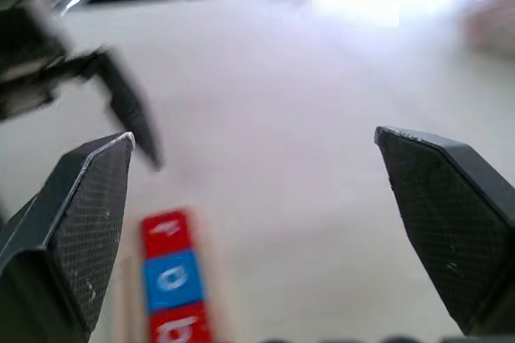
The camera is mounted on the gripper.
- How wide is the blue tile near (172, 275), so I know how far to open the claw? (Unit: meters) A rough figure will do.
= 0.03
